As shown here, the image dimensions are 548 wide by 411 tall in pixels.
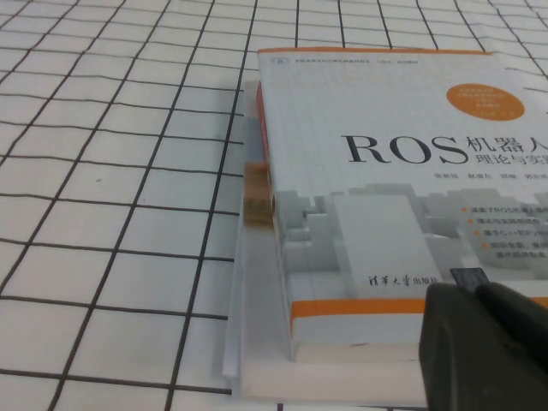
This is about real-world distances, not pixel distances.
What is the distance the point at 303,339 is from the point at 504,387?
152mm

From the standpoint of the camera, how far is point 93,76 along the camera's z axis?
457mm

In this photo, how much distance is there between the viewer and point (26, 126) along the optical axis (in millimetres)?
392

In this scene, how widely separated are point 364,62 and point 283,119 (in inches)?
4.22

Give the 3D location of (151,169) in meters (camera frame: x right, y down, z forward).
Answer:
(-0.081, -0.030, 0.359)

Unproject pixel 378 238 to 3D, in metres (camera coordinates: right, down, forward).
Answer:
(0.052, 0.012, 0.247)

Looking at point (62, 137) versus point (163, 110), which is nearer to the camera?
point (62, 137)

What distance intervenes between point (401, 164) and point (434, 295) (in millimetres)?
195

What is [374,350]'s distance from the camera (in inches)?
9.12

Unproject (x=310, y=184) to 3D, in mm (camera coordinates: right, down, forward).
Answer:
(22, -15, 278)

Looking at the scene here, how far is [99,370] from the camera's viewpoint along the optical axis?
0.794 ft

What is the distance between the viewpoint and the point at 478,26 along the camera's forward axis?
59.1 centimetres

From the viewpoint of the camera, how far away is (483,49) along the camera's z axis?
54.4cm

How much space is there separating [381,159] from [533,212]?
0.272 feet

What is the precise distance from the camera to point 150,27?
0.543 metres

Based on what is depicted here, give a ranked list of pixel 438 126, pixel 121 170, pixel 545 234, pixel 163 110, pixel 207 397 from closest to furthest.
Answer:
pixel 207 397 < pixel 545 234 < pixel 438 126 < pixel 121 170 < pixel 163 110

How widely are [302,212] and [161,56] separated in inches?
11.82

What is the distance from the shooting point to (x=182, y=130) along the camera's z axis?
398 mm

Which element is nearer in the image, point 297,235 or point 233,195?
point 297,235

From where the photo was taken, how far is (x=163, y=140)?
0.386m

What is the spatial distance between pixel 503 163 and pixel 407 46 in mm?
280

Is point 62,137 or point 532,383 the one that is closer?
point 532,383

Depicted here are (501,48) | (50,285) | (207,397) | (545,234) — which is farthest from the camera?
(501,48)
